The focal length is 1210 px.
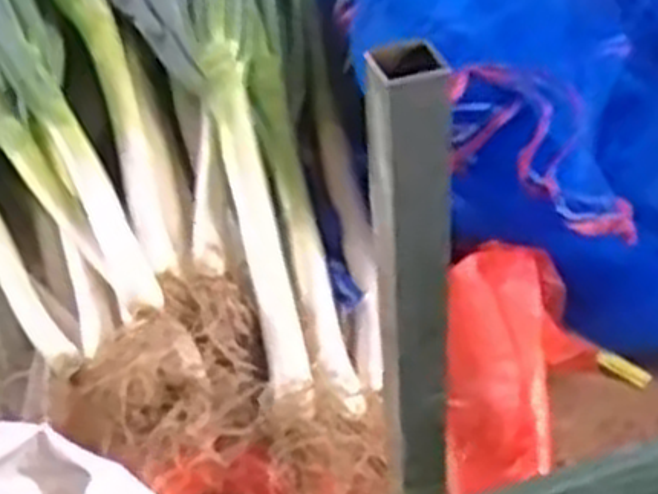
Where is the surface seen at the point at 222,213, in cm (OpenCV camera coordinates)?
(-8.9, -2.8, 101.6)

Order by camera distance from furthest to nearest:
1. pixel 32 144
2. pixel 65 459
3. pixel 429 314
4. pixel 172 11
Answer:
pixel 172 11, pixel 32 144, pixel 65 459, pixel 429 314

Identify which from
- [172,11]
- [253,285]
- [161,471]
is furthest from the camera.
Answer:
[172,11]

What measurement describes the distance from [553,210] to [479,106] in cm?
10.0

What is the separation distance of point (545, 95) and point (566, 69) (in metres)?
0.038

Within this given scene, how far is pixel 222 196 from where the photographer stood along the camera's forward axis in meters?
1.027

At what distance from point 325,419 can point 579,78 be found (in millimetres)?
347

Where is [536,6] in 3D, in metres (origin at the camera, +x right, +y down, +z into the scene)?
(0.172, -0.199, 1.034)

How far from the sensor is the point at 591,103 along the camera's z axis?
0.980 m

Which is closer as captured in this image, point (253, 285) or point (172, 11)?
point (253, 285)

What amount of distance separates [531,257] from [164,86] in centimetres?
41.8

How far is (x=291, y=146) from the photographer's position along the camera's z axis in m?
1.083

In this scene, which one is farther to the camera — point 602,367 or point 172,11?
point 172,11

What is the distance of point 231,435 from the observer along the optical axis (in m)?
0.849

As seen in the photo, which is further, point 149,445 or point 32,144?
point 32,144

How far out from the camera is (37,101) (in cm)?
109.3

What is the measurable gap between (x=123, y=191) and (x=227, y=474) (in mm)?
306

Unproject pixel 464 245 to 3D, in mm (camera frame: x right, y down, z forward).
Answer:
(110, -1, 1000)

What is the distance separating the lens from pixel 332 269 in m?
1.011

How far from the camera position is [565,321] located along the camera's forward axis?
975mm

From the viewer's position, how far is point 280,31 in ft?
3.990

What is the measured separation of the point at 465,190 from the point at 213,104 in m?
0.246

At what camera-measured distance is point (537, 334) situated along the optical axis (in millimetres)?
928
